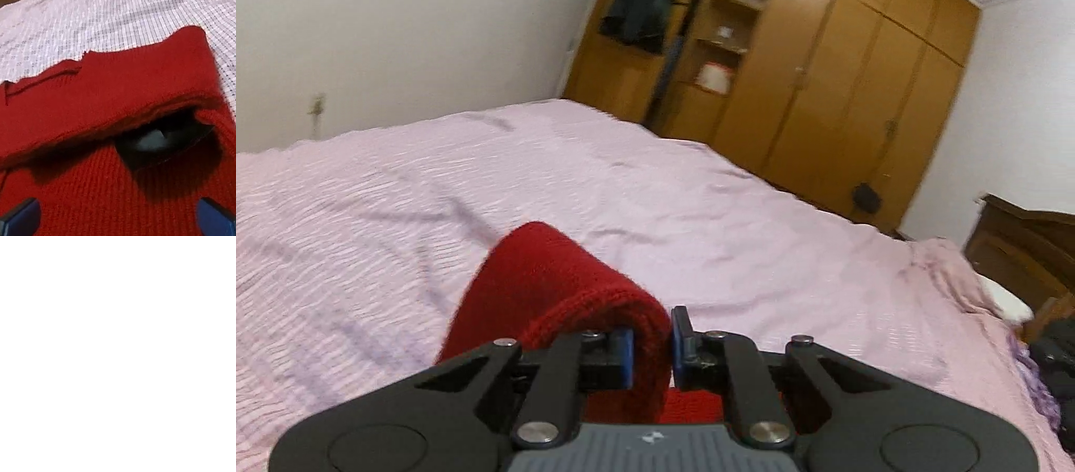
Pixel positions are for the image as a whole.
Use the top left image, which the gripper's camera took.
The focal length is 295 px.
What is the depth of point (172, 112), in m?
0.220
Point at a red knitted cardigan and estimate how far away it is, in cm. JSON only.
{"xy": [114, 172], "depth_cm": 20.7}
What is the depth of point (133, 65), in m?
0.341
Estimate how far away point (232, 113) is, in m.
0.222
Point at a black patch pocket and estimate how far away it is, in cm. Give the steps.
Position in the image: (165, 145)
Endpoints: (121, 157), (202, 123)
Size in the image = √((202 − 121)² + (157 − 123)²) = 88 px
Physical size ≈ 6.3 cm
Depth = focal length × physical size / size in the image = 295 × 6.3 / 88 = 21.1 cm
